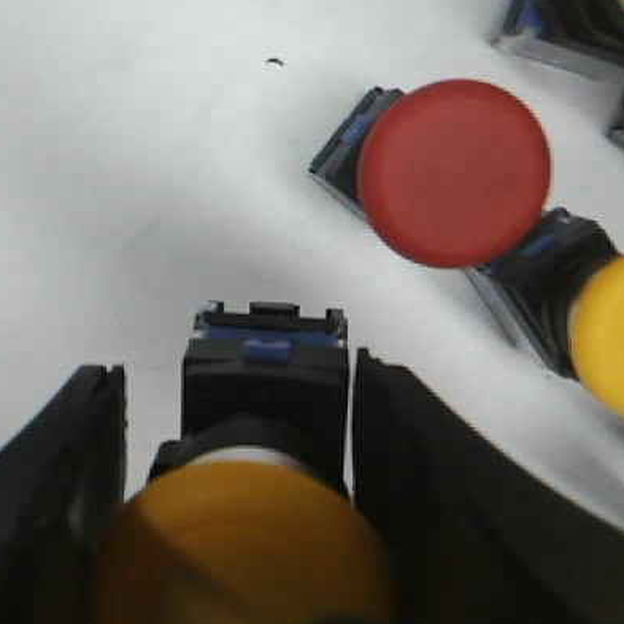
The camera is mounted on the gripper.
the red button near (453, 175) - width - 1.5 inches
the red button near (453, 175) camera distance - 6.1 inches
